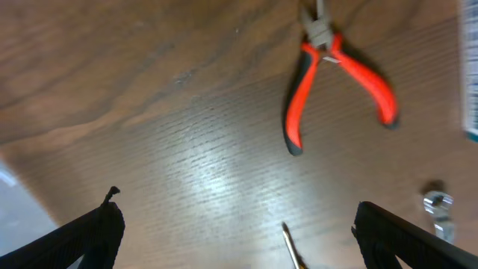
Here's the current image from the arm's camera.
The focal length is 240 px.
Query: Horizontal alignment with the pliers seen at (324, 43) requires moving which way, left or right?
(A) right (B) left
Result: (A) right
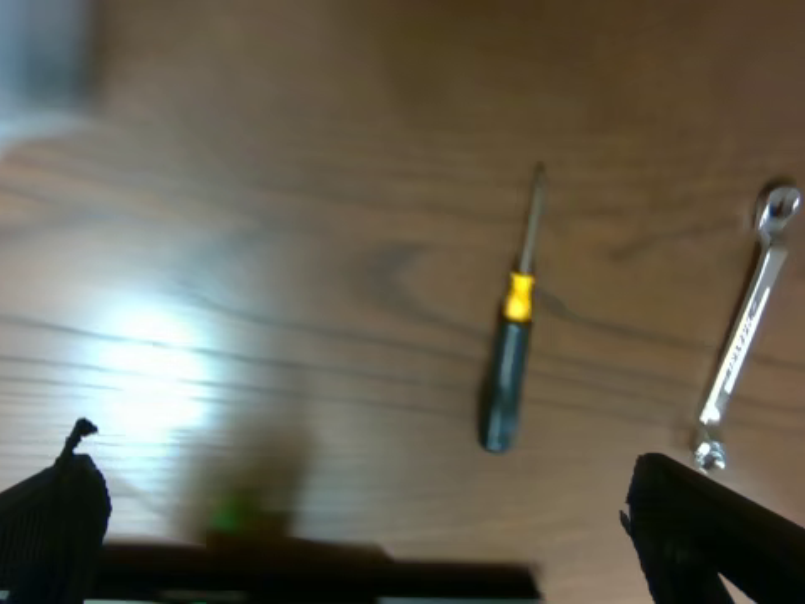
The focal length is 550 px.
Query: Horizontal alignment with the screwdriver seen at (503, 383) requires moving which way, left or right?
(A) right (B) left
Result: (A) right
